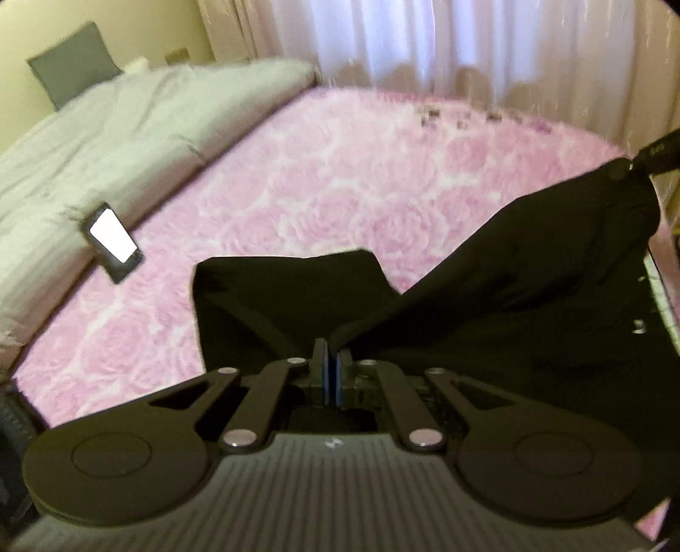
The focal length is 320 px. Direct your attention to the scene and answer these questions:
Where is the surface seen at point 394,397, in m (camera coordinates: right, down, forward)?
(0.014, 0.030, 0.080)

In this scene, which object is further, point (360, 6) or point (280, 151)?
point (360, 6)

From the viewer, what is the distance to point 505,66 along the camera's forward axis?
1007mm

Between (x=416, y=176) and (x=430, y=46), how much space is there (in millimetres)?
1135

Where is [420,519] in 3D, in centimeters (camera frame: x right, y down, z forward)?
(1.3, 3.8, 3.9)

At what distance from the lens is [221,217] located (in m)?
0.512

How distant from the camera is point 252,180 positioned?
568mm

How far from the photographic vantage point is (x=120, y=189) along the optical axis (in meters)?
0.498

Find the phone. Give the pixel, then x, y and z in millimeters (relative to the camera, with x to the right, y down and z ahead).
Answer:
[113,240], at (-421, -75, 485)

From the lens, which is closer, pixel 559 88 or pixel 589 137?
pixel 589 137

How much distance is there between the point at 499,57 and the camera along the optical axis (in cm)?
99.6

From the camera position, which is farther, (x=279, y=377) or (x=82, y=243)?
(x=82, y=243)

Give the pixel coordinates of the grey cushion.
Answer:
(72, 72)

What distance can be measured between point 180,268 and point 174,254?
0.131 feet

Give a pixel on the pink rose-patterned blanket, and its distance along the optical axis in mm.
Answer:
[340,178], 532 mm

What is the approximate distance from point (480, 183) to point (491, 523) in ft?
1.738

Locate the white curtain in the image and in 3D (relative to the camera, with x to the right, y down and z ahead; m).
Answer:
(425,43), at (0.393, -1.098, 1.144)

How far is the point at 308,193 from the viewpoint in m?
0.518

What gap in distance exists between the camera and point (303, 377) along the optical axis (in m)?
0.105

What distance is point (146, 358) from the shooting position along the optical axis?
0.357 m

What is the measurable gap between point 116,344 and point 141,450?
43.5cm

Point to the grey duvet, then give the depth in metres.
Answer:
[106,128], 0.719 metres
